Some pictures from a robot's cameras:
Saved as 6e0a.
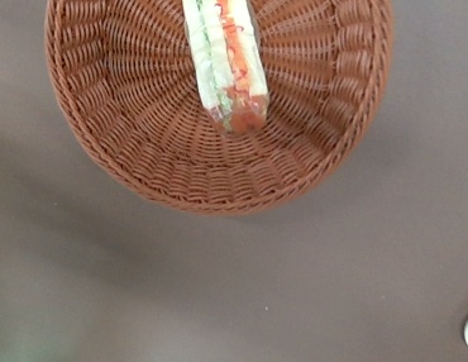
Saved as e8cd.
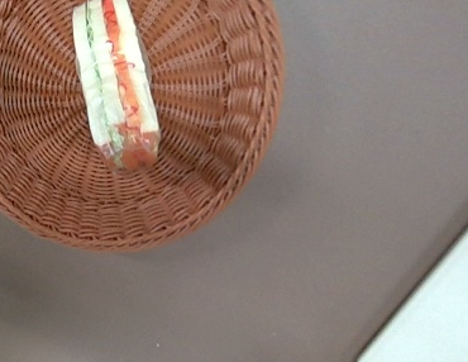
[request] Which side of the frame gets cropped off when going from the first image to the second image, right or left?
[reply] left
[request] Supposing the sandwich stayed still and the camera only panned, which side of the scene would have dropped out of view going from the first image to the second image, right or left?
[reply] left
